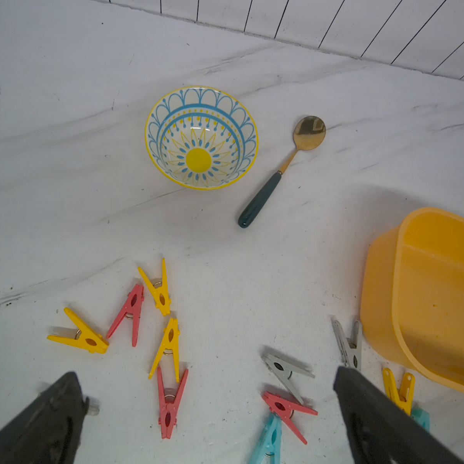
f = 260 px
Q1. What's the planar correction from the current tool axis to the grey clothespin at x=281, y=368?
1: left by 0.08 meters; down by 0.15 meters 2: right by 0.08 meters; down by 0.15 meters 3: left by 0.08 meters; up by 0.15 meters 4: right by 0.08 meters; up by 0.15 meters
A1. 2

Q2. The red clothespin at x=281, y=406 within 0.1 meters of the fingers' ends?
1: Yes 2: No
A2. 2

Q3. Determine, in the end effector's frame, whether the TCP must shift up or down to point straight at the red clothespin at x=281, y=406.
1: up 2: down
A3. 2

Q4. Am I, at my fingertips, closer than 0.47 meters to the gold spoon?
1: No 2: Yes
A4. 2

